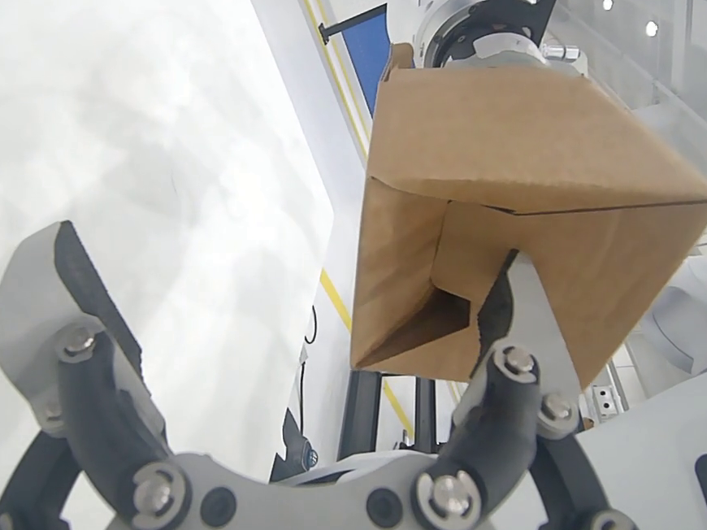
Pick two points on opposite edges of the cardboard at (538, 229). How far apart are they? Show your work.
Real size ≈ 8.1 cm
Opposite edges: (363, 204), (687, 252)
Apparent size = √((687 − 363)² + (252 − 204)²) = 328 px
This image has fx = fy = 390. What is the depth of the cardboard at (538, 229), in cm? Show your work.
Distance from the camera = focal length × real size ÷ apparent size = 390 × 8.1 ÷ 328 = 9.6 cm
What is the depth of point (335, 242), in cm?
244.0
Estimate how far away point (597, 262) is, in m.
0.10
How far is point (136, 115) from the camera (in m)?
0.33
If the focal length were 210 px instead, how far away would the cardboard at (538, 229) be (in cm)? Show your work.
Distance from the camera = focal length × real size ÷ apparent size = 210 × 8.1 ÷ 328 = 5.2 cm
